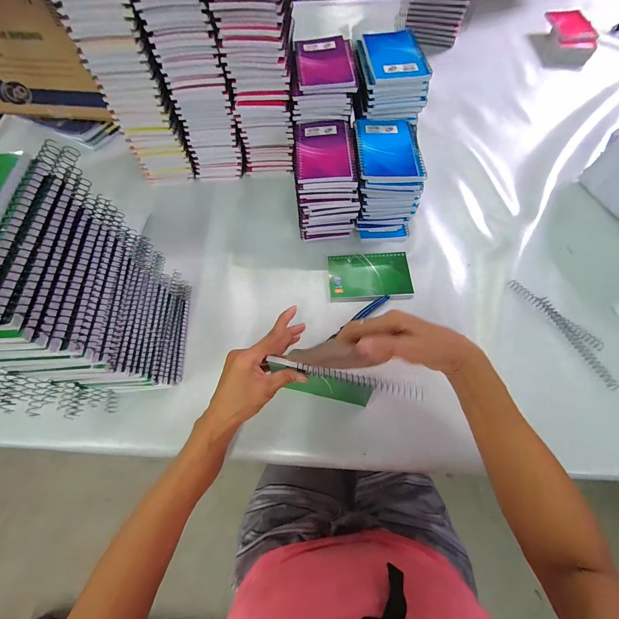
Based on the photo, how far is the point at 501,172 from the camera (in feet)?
1.820

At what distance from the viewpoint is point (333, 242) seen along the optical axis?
1.710 feet

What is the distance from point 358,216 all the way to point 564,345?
0.353 metres

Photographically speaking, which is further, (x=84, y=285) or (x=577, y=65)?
(x=577, y=65)

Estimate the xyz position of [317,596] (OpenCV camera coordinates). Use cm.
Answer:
(0.9, 32.6, 33.8)

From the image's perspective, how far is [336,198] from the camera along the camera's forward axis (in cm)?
46.4

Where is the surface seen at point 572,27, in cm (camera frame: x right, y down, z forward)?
(65.4, -70.1, 74.3)

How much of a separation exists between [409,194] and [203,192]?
0.397 metres

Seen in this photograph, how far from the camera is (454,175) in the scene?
0.552 meters

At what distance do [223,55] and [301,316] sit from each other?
0.387m

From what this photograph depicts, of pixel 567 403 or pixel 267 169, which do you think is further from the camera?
pixel 267 169

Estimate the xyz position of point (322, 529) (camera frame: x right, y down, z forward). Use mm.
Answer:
(19, 327, 443)

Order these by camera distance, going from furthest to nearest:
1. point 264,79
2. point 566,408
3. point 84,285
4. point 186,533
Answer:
point 186,533, point 264,79, point 566,408, point 84,285

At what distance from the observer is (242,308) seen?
0.469 meters

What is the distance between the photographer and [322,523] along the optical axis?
17.58 inches

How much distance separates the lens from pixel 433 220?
20.56 inches

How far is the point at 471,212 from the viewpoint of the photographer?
52.0cm

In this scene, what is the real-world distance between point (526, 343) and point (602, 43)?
908mm

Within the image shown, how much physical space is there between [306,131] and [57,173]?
0.358 m

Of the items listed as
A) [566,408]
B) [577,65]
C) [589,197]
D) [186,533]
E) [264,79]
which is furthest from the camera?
[186,533]

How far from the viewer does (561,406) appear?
1.285 ft

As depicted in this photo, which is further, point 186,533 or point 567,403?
point 186,533

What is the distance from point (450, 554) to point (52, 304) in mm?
577
